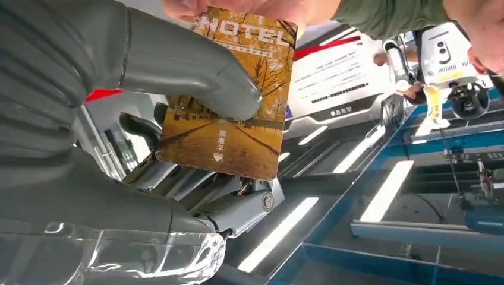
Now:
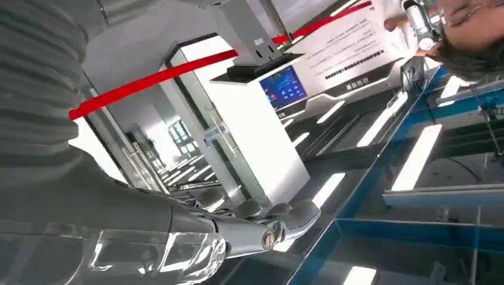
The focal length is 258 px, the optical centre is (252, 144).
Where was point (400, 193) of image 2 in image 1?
[368, 224]
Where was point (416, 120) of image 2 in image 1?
[391, 153]
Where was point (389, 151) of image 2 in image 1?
[363, 180]
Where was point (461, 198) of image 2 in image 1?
[423, 235]
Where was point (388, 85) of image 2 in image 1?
[369, 116]
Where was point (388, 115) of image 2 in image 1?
[366, 145]
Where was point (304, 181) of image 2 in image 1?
[278, 201]
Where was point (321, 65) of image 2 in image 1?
[308, 89]
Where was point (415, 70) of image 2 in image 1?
[395, 106]
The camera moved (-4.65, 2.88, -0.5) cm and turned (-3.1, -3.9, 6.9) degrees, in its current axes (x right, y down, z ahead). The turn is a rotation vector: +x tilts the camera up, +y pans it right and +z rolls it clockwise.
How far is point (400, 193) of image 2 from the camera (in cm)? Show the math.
Match in image 1: (368, 224)
Lens distortion: small
Without the rotation = (368, 224) rotated by (3.1, 3.9, -6.9) degrees = (396, 196)
Shift in x = 396 - 400 = -4 px, too small to triangulate
Depth: about 239.7 cm
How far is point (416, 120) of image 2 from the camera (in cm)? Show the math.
Match in image 1: (391, 153)
Lens distortion: small
Without the rotation = (391, 153) rotated by (3.1, 3.9, -6.9) degrees = (414, 121)
Shift in x = 414 - 416 = -2 px, too small to triangulate
Depth: about 426.3 cm
